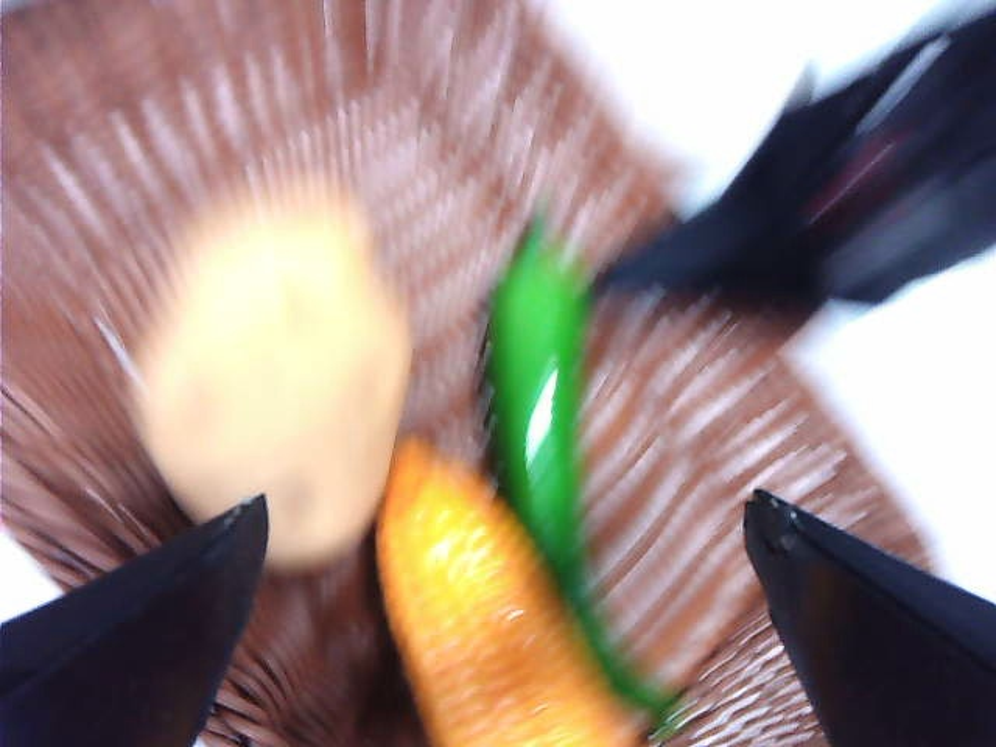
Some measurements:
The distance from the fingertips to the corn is 8.0cm.
